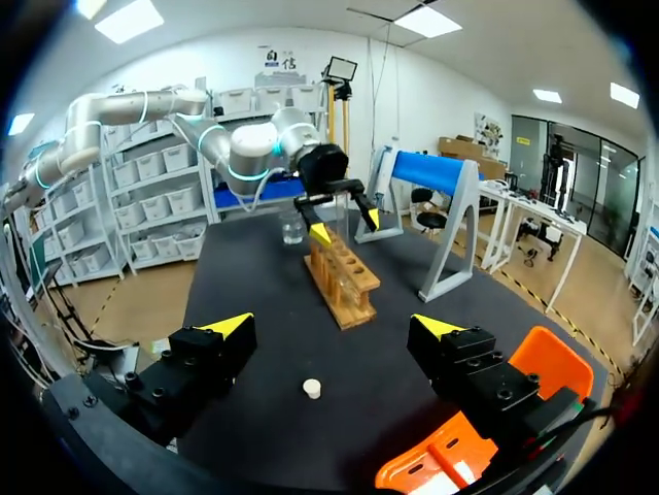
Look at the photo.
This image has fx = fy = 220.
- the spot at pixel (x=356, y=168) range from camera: 2.743 m.
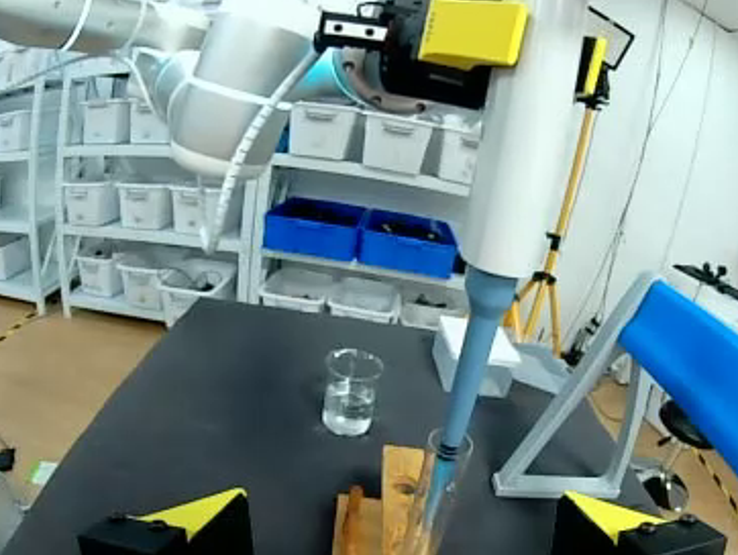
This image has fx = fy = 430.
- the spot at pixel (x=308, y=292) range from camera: 2.050 m.
